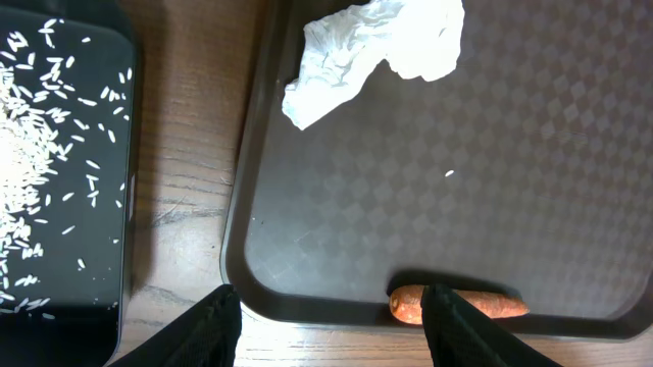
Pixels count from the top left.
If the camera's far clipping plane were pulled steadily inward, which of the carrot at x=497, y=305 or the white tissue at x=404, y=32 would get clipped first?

the carrot

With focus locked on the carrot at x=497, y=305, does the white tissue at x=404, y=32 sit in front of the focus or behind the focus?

in front of the focus

